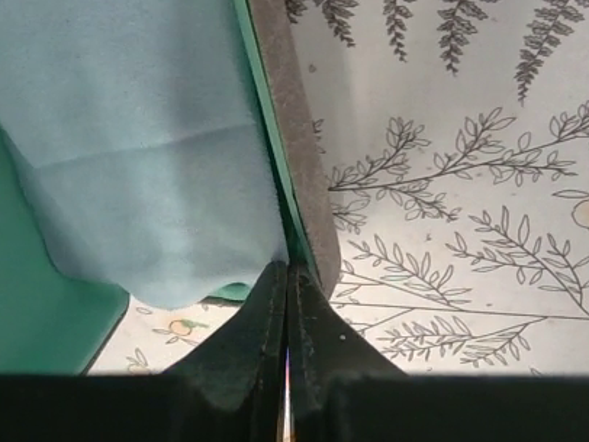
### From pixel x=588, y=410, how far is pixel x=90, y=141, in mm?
126 mm.

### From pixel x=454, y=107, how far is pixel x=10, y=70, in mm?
106 mm.

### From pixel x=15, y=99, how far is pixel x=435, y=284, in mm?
127 mm.

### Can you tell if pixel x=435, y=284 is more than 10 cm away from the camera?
Yep.

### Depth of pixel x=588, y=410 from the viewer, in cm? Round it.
3 cm.

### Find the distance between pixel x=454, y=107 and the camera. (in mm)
141 mm.

